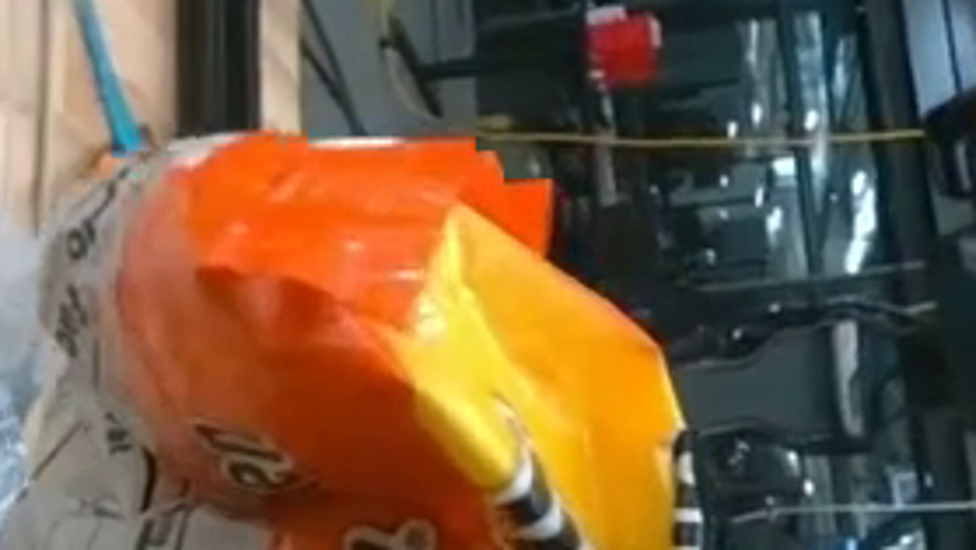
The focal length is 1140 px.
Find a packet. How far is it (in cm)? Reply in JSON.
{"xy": [358, 471], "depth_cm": 9.7}
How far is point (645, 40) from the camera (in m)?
4.93
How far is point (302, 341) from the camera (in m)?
0.09
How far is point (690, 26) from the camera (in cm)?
526.8
